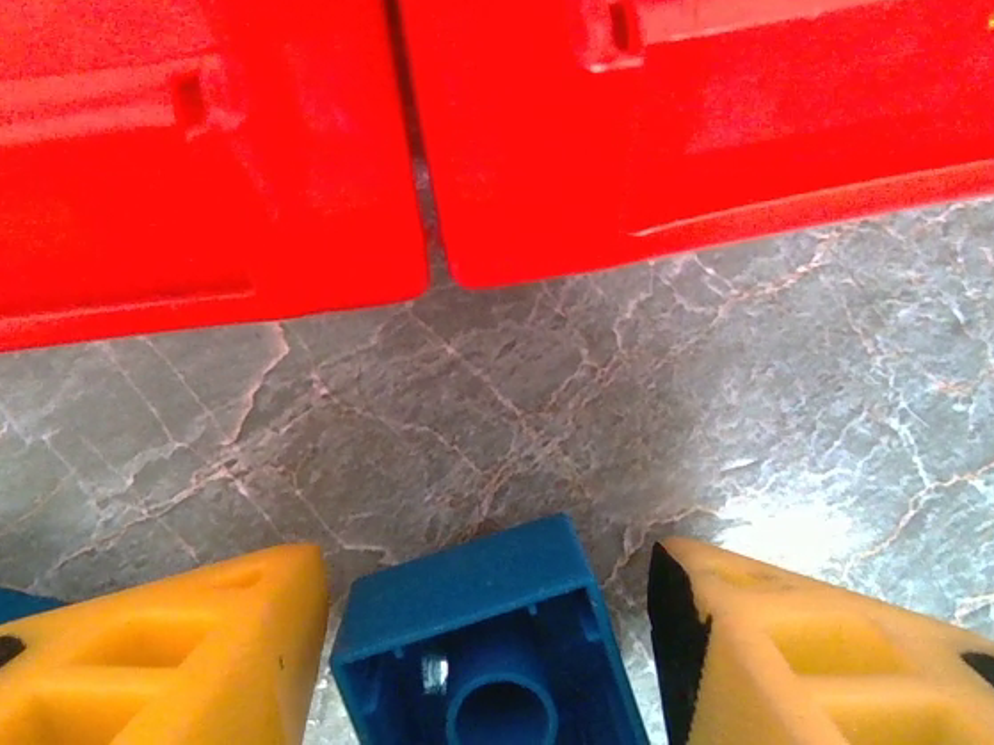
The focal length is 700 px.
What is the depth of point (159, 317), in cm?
6.3
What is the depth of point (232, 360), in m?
0.098
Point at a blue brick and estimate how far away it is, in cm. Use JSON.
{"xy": [477, 648], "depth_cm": 8.5}
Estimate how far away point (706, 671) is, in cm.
7.0
